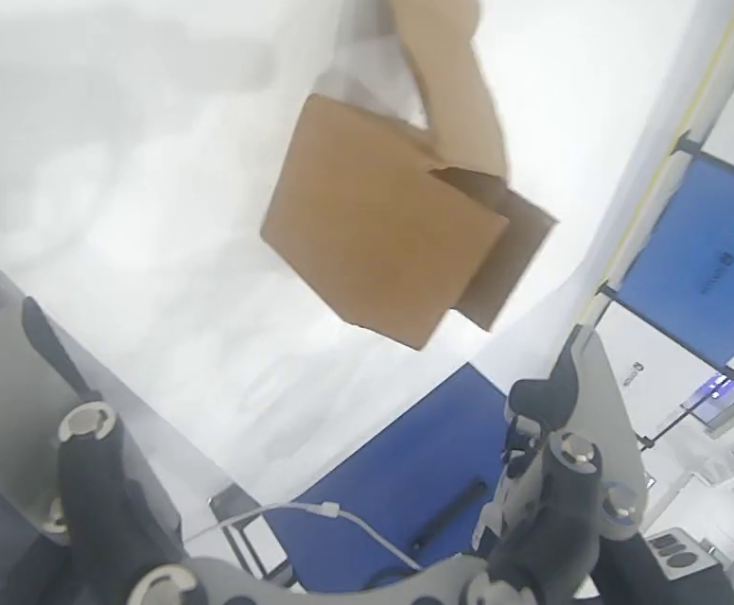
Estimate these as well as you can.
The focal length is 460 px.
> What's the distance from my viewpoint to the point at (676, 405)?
That's 4.023 m.
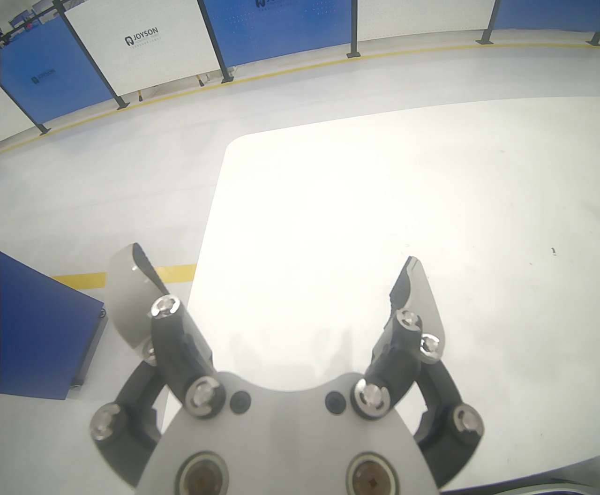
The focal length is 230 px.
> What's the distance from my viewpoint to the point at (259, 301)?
That's 0.289 m.
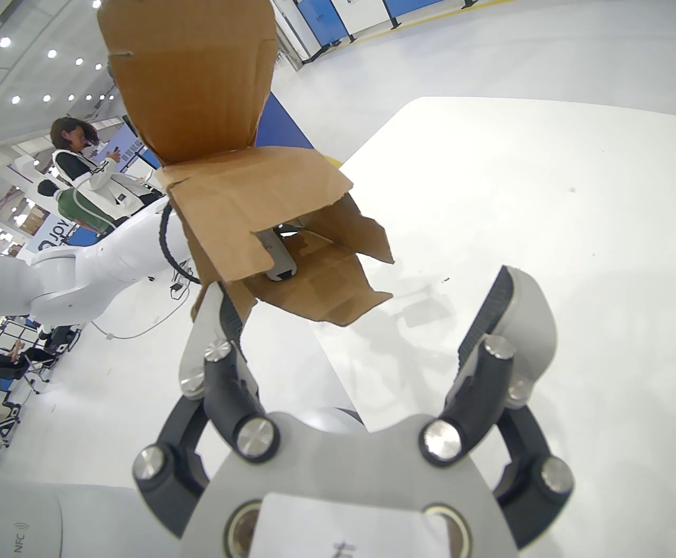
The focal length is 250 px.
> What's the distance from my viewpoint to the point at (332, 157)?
That's 2.423 m.
